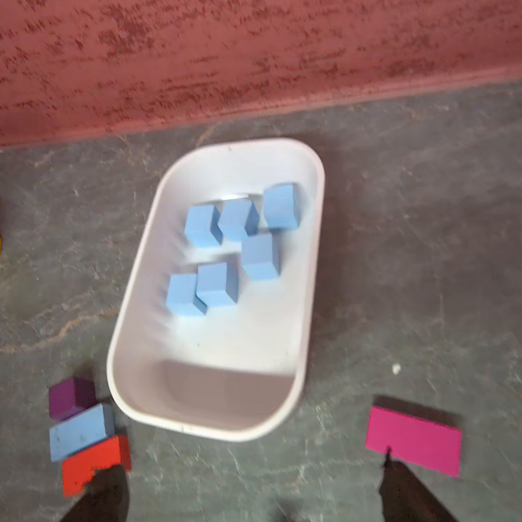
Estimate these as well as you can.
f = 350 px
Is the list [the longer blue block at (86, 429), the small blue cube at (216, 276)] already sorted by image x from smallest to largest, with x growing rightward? yes
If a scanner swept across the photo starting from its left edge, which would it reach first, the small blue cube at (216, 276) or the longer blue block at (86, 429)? the longer blue block
